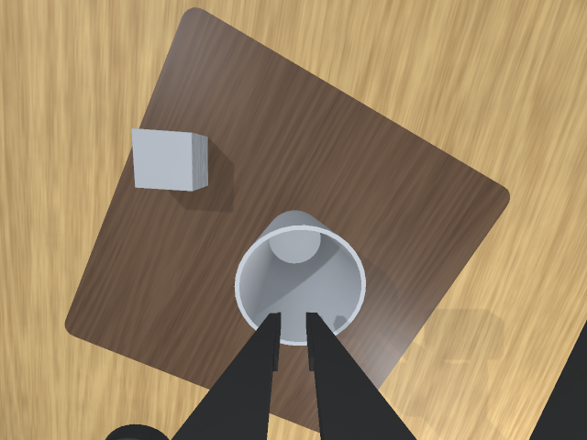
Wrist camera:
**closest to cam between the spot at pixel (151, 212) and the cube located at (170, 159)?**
The cube located at (170, 159) is nearer.

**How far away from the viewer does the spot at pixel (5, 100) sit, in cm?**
25.1 cm or so.

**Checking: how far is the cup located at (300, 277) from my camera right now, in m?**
Looks like 0.264 m.

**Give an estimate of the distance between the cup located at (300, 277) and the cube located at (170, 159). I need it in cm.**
That's roughly 15.7 cm.

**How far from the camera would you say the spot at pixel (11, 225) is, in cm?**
Its depth is about 27.7 cm.

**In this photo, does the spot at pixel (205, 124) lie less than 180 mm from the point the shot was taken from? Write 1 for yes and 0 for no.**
0

